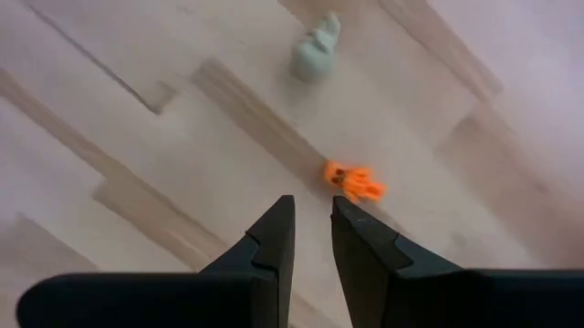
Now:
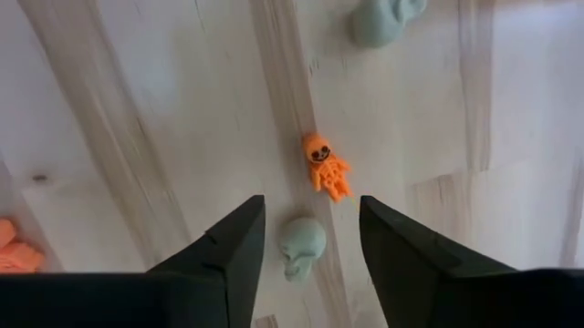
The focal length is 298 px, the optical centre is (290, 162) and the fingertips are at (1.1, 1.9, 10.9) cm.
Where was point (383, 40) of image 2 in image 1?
[325, 71]
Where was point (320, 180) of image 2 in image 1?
[353, 195]
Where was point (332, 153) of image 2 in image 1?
[348, 169]
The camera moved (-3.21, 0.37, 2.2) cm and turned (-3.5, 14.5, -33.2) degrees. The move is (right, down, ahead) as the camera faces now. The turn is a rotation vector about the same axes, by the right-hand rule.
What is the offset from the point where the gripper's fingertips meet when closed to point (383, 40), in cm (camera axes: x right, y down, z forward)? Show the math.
In image 1: (325, 71)
Lens distortion: small
With the camera's turn undone = (325, 71) rotated by (3.5, -14.5, 33.2) degrees = (303, 67)
Parallax in x = 303 - 383 = -80 px
Pixels from centre = 303 - 290 = 13 px
Depth = (focal length · move right - pixels from centre · move ahead) / parallax = (298 · (-3.21) - 13 · 2.2) / (-80) = (-956.58 - 28.6) / (-80) = -985.18 / (-80) = 12.3 cm
Right of the camera = (x - centre x) · depth / focal length = (383 - 290) · 12.3 / 298 = 3.8 cm
Down from the camera = (y - centre y) · depth / focal length = (40 - 162) · 12.3 / 298 = -5.0 cm
Offset = (right, down, depth) - fingertips = (3.8, -5.0, 12.3) - (1.1, 1.9, 10.9) = (2.7, -6.9, 1.4) cm
Between the fingers? no
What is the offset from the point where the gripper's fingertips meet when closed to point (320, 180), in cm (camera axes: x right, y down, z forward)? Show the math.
In image 1: (353, 195)
Lens distortion: small
With the camera's turn undone = (353, 195) rotated by (3.5, -14.5, 33.2) degrees = (258, 185)
Parallax in x = 258 - 320 = -62 px
Pixels from centre = 258 - 290 = -32 px
Depth = (focal length · move right - pixels from centre · move ahead) / parallax = (298 · (-3.21) - (-32) · 2.2) / (-62) = (-956.58 - (-70.4)) / (-62) = -886.18 / (-62) = 14.3 cm
Right of the camera = (x - centre x) · depth / focal length = (320 - 290) · 14.3 / 298 = 1.4 cm
Down from the camera = (y - centre y) · depth / focal length = (180 - 162) · 14.3 / 298 = 0.9 cm
Offset = (right, down, depth) - fingertips = (1.4, 0.9, 14.3) - (1.1, 1.9, 10.9) = (0.3, -1.0, 3.4) cm
Between the fingers? no
